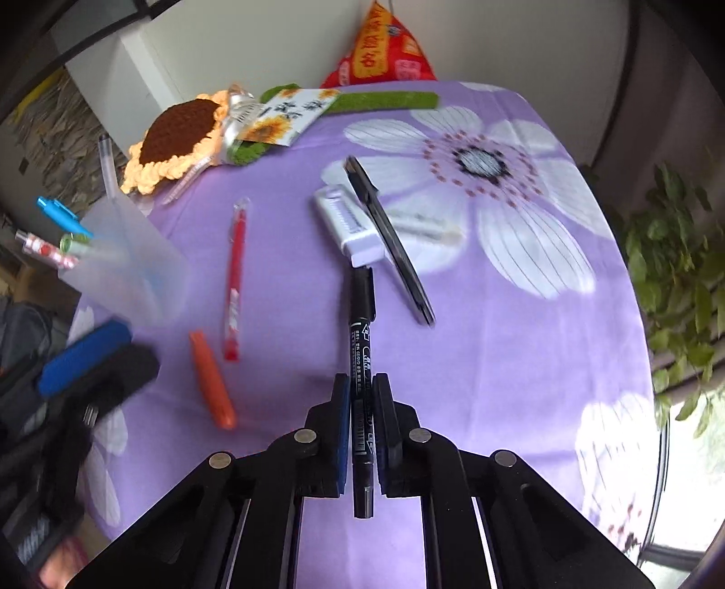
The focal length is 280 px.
How much is the distance from the surface at (531, 404) to the surface at (441, 385)?
5.1 cm.
How much is the distance from the surface at (161, 244) to the surface at (395, 454)?
20.2 cm.
How much is the distance from the surface at (364, 327) to the surface at (361, 99)?
26.4 cm.
Does the surface at (360, 503) lie farther from the camera than the surface at (441, 385)?
No.
I need to know which of the surface at (364, 327) and the surface at (161, 244) is farther from the camera.
The surface at (161, 244).
distance from camera to the surface at (361, 99)?
24.4 cm.
